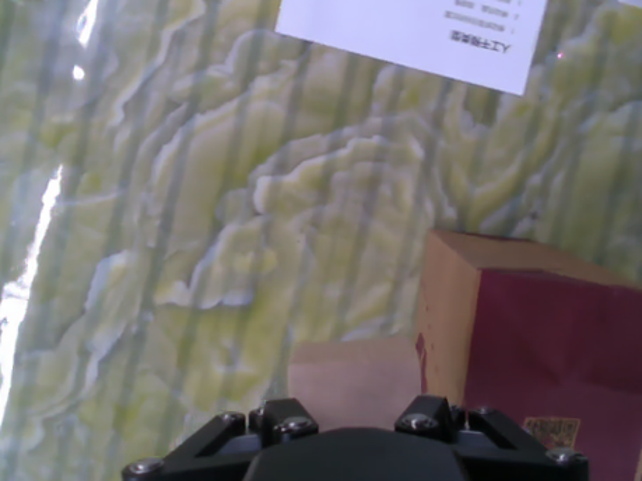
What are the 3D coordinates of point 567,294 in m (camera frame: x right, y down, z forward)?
(0.119, 0.026, 0.298)

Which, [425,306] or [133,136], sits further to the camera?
[133,136]

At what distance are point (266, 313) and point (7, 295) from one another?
8.21 inches

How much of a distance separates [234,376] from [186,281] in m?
0.088

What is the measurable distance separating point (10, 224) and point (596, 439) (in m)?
0.460

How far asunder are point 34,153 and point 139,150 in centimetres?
8.3

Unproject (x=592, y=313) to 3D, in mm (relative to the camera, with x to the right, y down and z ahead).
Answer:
(131, 36, 298)

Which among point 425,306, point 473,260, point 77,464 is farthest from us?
point 77,464

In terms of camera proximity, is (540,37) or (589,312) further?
(540,37)

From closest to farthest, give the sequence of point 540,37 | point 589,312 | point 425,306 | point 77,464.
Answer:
point 589,312 → point 425,306 → point 540,37 → point 77,464

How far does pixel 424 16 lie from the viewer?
1.655 ft

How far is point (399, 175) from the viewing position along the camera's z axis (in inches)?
20.21

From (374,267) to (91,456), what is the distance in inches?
11.04

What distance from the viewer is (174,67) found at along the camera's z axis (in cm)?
51.8

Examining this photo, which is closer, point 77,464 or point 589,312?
point 589,312

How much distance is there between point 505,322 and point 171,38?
36.1 cm

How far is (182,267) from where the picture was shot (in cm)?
52.7

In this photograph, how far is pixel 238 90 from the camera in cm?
51.6

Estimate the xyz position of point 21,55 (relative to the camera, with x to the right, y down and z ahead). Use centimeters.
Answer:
(-23.7, -14.7, 52.2)

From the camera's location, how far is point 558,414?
30.5cm

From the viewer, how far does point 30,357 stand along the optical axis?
0.538m

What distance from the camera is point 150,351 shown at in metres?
0.533

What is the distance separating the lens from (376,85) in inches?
20.08
